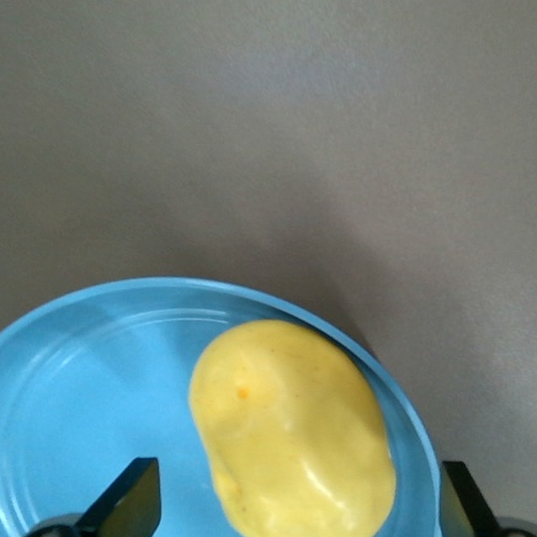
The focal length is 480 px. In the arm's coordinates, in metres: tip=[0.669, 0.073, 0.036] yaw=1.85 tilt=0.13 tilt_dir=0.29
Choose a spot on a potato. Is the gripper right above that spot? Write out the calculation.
Potato: pixel (292, 445)
Spot straight below the gripper: (304, 471)
Error right in the picture ≈ -0.002 m
Error up in the picture ≈ 0.019 m
Picture right, in the arm's axes = (cos(yaw), sin(yaw)) = (cos(1.85), sin(1.85)) = (-0.276, 0.961)
Picture up, in the arm's axes = (-sin(yaw), cos(yaw)) = (-0.961, -0.276)
Move = error right · picture right + error up · picture up = -0.002 · (-0.276, 0.961) + 0.019 · (-0.961, -0.276) = (-0.018, -0.007) m
Goal = tip + move = (0.669, 0.073) + (-0.018, -0.007) = (0.651, 0.066) m
Length of the move = √((-0.018)² + (-0.007)²) = 0.019 m
Lined up (within 0.02 m)? 0.019 < 0.02, so yes
